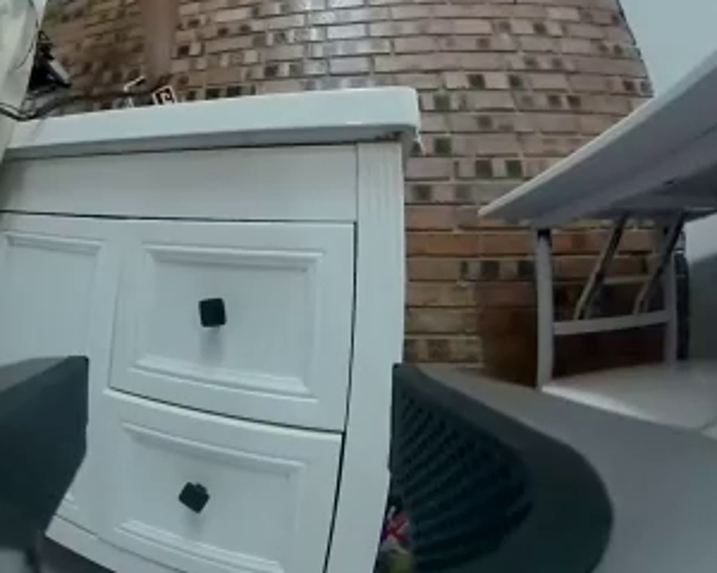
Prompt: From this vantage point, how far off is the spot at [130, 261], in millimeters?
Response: About 388 millimeters

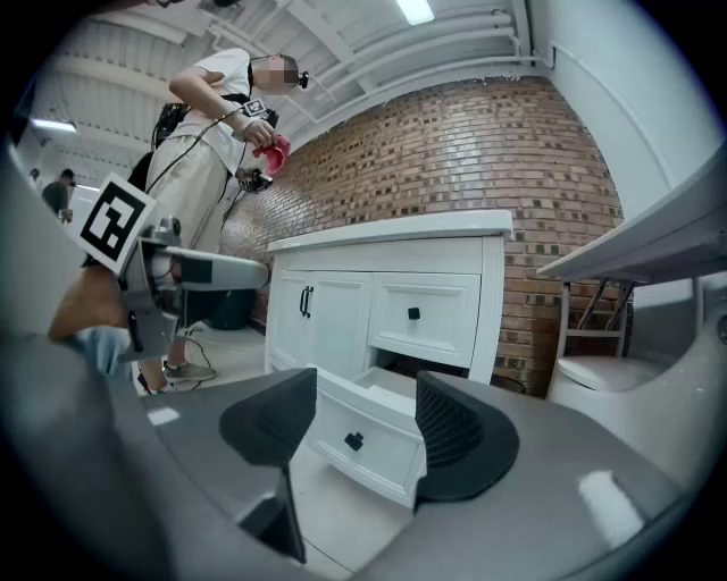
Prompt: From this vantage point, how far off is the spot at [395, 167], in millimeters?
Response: About 1026 millimeters

